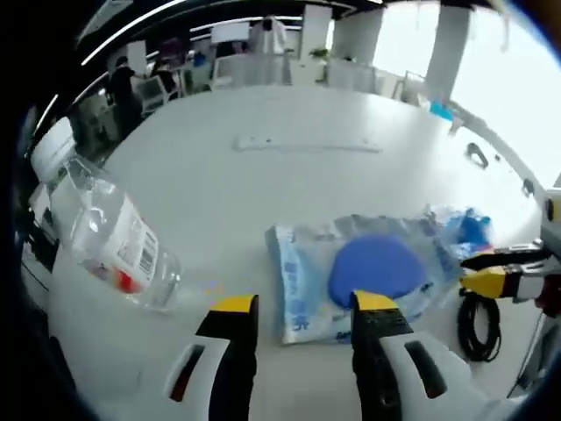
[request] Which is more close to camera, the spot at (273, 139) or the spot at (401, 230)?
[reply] spot at (401, 230)
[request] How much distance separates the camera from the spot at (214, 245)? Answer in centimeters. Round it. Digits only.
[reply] 19
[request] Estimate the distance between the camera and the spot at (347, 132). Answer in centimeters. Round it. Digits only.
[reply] 38
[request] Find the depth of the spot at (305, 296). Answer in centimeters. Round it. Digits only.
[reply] 15
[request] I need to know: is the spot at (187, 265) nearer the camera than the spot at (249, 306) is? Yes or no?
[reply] No
